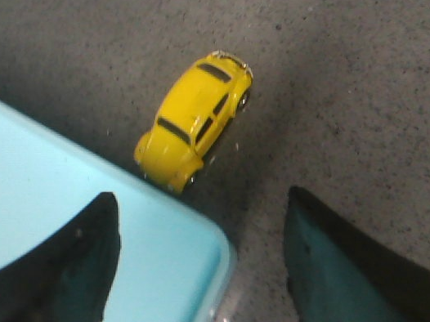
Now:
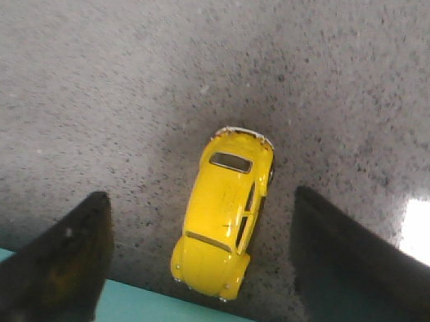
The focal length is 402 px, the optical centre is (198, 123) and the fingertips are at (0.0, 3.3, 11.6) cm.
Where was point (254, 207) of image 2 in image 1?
[221, 116]
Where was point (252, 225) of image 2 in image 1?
[214, 133]
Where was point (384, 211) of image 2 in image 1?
[328, 155]
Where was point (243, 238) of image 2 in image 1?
[203, 138]
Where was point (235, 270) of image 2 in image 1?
[187, 165]
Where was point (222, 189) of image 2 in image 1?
[200, 87]
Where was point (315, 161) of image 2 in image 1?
[284, 101]
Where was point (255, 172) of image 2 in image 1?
[231, 87]
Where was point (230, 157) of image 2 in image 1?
[215, 69]
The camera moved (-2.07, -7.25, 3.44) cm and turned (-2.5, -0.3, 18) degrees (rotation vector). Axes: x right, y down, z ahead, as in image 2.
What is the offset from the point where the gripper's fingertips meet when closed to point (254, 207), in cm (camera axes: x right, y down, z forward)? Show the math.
Same point in image 1: (221, 116)
Lens distortion: small
With the camera's turn undone = (221, 116) rotated by (2.5, 0.3, -18) degrees = (217, 92)
Disparity in y = 92 - 207 = -115 px
Pixels from centre = 92 - 123 = -31 px
Depth = (focal length × move down - pixels from centre × move ahead) / disparity = (402 × (-7.25) - (-31) × 3.44) / (-115) = (-2914.5 - (-106.64)) / (-115) = -2807.86 / (-115) = 24.4 cm
Right of the camera = (x - centre x) × depth / focal length = (254 - 198) × 24.4 / 402 = 3.4 cm
Down from the camera = (y - centre y) × depth / focal length = (207 - 123) × 24.4 / 402 = 5.1 cm
Offset = (right, down, depth) - fingertips = (3.4, 5.1, 24.4) - (0.0, 3.3, 11.6) = (3.4, 1.8, 12.8) cm
If I closed now, would that point be between the fingertips? no
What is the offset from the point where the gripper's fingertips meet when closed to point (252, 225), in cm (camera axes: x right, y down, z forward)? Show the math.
Same point in image 1: (214, 133)
Lens distortion: small
With the camera's turn undone = (214, 133) rotated by (2.5, 0.3, -18) degrees = (216, 110)
Disparity in y = 110 - 225 = -115 px
Pixels from centre = 110 - 123 = -13 px
Depth = (focal length × move down - pixels from centre × move ahead) / disparity = (402 × (-7.25) - (-13) × 3.44) / (-115) = (-2914.5 - (-44.72)) / (-115) = -2869.78 / (-115) = 25.0 cm
Right of the camera = (x - centre x) × depth / focal length = (252 - 198) × 25.0 / 402 = 3.4 cm
Down from the camera = (y - centre y) × depth / focal length = (225 - 123) × 25.0 / 402 = 6.3 cm
Offset = (right, down, depth) - fingertips = (3.4, 6.3, 25.0) - (0.0, 3.3, 11.6) = (3.4, 3.0, 13.4) cm
If I closed now, would that point be between the fingertips? no
